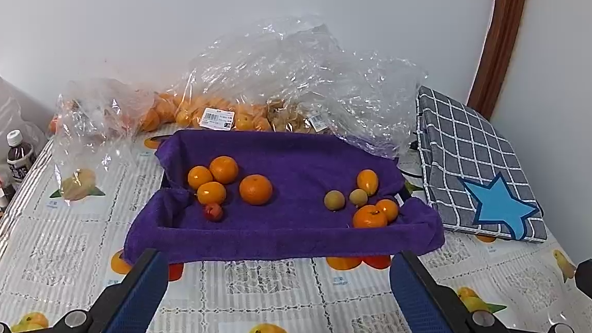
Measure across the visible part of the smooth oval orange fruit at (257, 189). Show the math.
True span ≈ 4.3 cm
Edge pixels: (239, 189), (272, 189)
Span in pixels = 272 - 239 = 33 px
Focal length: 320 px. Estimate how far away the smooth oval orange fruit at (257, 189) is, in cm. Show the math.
Depth = focal length * true span / span in pixels = 320 * 4.3 / 33 = 41.7 cm
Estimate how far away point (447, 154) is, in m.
0.505
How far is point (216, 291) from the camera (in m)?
0.305
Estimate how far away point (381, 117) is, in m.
0.523
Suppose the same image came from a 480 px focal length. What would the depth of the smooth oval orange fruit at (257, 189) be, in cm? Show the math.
Depth = focal length * true span / span in pixels = 480 * 4.3 / 33 = 62.5 cm
